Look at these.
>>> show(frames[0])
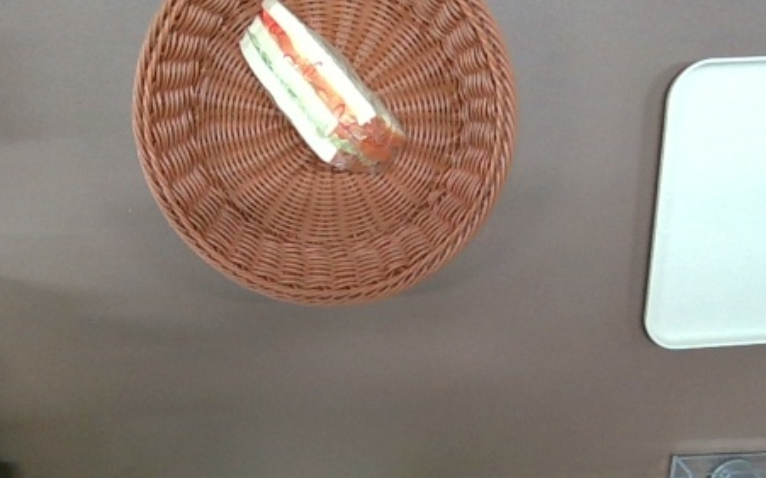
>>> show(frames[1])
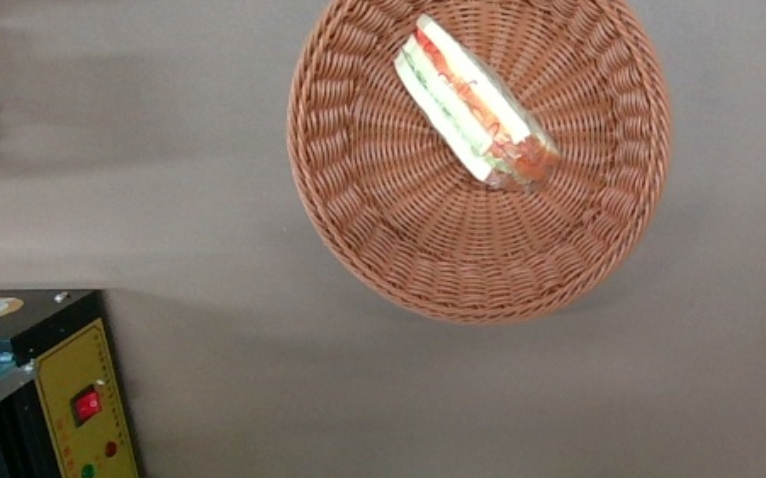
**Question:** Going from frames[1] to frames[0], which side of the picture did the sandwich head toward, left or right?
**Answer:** Left.

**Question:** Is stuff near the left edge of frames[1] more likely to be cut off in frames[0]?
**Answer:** Yes.

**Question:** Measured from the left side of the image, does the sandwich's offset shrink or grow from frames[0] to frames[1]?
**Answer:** Grow.

